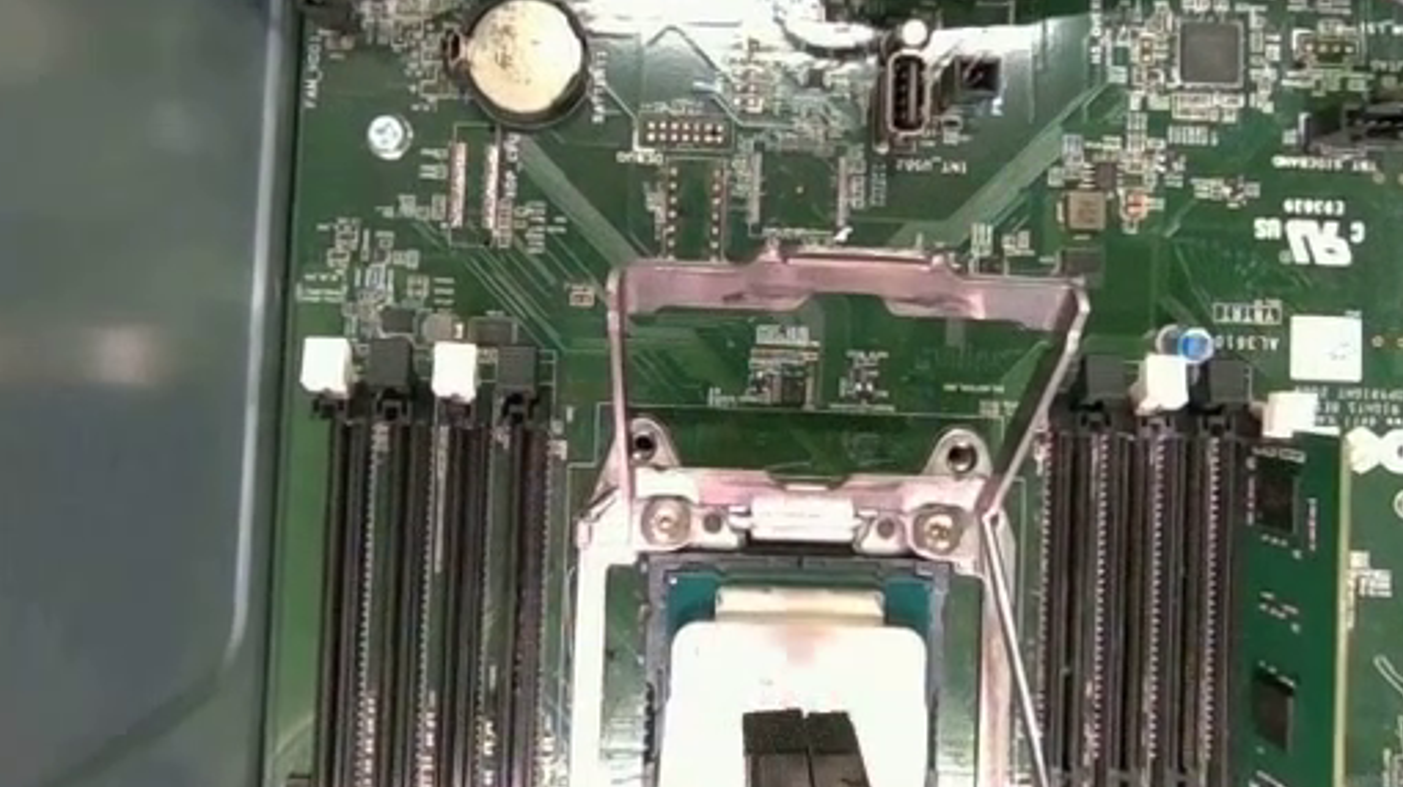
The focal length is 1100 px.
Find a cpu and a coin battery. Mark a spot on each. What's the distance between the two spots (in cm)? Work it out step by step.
Cpu: pixel (785, 642), depth ≈ 18.1 cm
Coin battery: pixel (524, 64), depth ≈ 18.7 cm
Gap across the image ≈ 10.7 cm
Depth gap = 18.7 - 18.1 = 0.6 cm
Straight-line distance = sqrt(gap across the image^2 + depth gap^2) = sqrt(10.7^2 + 0.6^2) = 10.7 cm
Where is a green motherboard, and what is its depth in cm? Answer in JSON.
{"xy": [1187, 271], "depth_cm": 19.5}
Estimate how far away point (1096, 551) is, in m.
0.189
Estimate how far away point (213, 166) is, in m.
0.167
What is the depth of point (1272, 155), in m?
0.197
